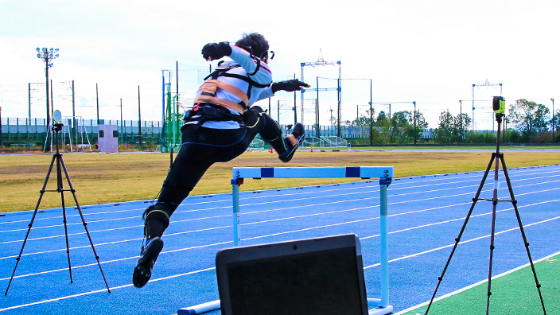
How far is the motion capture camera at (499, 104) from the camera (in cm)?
497.3
